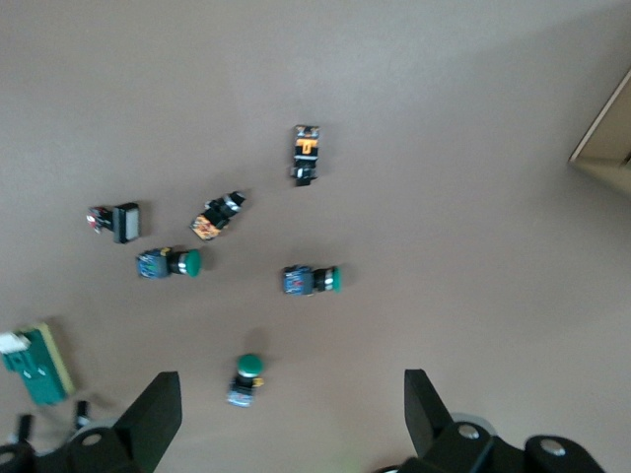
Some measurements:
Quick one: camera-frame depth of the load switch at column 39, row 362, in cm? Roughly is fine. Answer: It's 54 cm away.
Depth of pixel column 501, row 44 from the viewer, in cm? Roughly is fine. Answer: Pixel column 501, row 44 sits about 47 cm away.
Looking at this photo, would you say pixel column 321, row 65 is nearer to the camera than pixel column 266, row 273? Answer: Yes
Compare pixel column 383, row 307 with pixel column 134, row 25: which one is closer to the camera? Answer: pixel column 134, row 25
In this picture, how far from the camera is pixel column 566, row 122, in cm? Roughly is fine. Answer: It's about 50 cm away.
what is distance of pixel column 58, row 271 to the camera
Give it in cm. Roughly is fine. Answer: Close to 54 cm.
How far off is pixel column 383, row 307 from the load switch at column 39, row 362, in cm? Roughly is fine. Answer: 50 cm or so.
